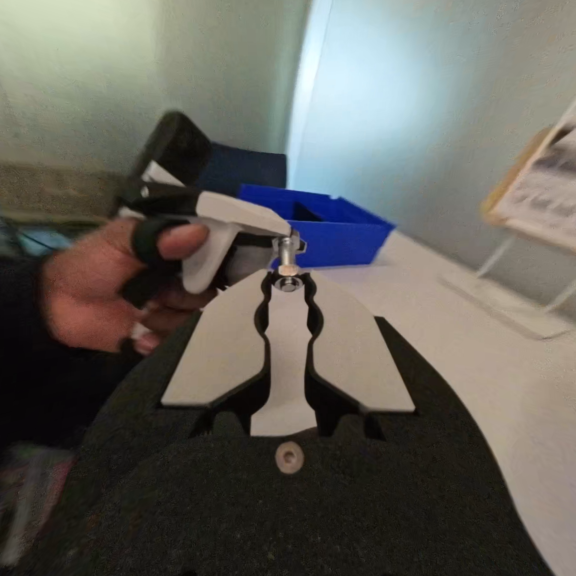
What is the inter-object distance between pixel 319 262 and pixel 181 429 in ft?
1.49

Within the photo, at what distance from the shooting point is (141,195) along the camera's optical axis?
0.486 feet

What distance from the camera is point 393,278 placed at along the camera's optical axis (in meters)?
0.54

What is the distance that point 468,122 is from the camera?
0.66 metres

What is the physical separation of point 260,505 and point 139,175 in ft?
0.78

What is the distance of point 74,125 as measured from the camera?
91.6 cm

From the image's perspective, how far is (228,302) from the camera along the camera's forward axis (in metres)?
0.10

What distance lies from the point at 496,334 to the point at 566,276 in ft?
0.95

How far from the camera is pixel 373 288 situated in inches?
18.80

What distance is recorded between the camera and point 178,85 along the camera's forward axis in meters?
1.00

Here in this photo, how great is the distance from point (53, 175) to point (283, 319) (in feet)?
4.31

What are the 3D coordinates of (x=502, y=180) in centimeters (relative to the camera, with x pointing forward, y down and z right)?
(55.8, -24.9, 49.7)

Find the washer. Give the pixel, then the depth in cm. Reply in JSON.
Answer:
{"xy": [288, 285], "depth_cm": 13.2}

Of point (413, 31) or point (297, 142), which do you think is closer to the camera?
point (413, 31)

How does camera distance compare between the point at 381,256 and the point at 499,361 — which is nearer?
the point at 499,361

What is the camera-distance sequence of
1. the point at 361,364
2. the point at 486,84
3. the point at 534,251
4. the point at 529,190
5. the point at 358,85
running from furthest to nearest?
the point at 358,85, the point at 486,84, the point at 534,251, the point at 529,190, the point at 361,364

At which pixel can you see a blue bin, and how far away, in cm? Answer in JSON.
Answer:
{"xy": [336, 237], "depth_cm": 46.0}

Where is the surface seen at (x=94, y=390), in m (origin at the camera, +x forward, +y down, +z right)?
(0.209, 0.088, -0.168)

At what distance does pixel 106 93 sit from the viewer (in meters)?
0.91
